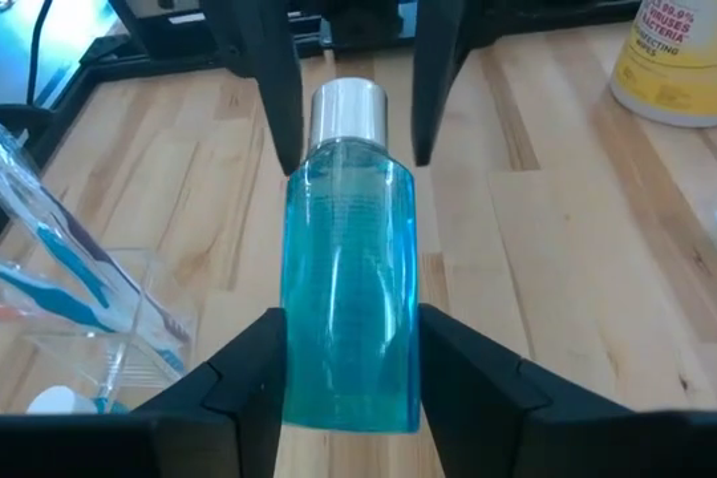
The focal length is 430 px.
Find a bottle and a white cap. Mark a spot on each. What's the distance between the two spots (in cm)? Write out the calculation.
Bottle: pixel (351, 233), depth ≈ 10.2 cm
White cap: pixel (351, 100), depth ≈ 11.7 cm
Gap across the image ≈ 3.6 cm
Depth gap = 11.7 - 10.2 = 1.5 cm
Distance = sqrt(gap across the image^2 + depth gap^2) = sqrt(3.6^2 + 1.5^2) = 3.9 cm
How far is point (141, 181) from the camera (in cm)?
42.5
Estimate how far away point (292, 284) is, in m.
0.104
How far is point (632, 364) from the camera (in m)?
0.250
